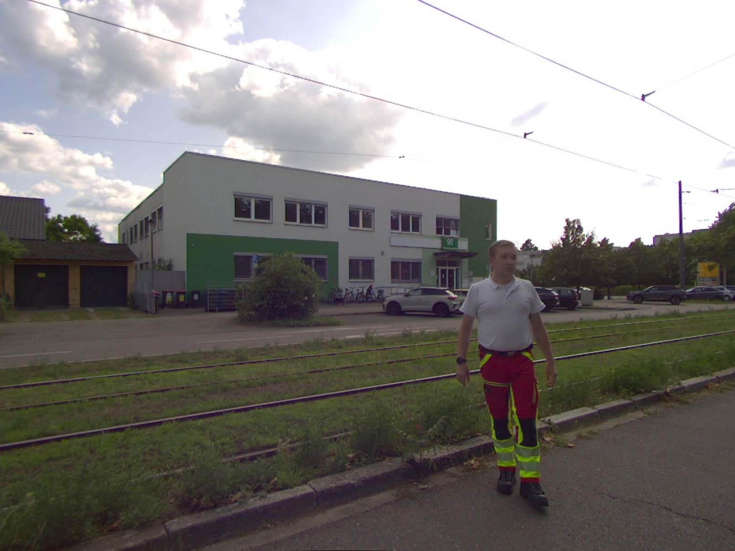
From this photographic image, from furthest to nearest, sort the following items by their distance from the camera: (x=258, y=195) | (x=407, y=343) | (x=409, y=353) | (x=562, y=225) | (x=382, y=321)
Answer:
(x=562, y=225), (x=258, y=195), (x=382, y=321), (x=407, y=343), (x=409, y=353)

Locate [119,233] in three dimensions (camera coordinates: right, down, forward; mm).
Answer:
(-28160, -4594, 50153)

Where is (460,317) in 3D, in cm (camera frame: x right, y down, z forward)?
(69, 30, 340)

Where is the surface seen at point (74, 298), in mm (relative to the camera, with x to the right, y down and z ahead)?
(-15912, 1191, 23849)

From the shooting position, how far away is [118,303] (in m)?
25.1

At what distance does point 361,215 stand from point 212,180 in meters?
13.2

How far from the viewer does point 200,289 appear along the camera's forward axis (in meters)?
27.7

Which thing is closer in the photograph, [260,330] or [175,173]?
[260,330]

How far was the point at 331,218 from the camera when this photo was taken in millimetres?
33558

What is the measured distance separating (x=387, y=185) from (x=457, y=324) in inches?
1345

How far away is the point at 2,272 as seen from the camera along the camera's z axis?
72.0 ft

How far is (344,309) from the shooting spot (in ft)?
80.7

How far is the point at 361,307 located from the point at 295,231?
9.01m

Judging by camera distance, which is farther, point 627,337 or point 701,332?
point 701,332

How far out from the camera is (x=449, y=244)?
133 feet

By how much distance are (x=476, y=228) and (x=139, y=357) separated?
38162 mm

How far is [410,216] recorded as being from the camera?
137ft

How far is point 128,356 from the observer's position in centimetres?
840

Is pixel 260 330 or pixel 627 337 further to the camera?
pixel 260 330

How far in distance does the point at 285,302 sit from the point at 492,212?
30.2m

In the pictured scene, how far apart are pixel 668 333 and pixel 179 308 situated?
21684mm

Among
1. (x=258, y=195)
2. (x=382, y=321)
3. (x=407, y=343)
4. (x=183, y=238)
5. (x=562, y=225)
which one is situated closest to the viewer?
(x=407, y=343)

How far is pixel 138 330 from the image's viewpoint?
1498cm
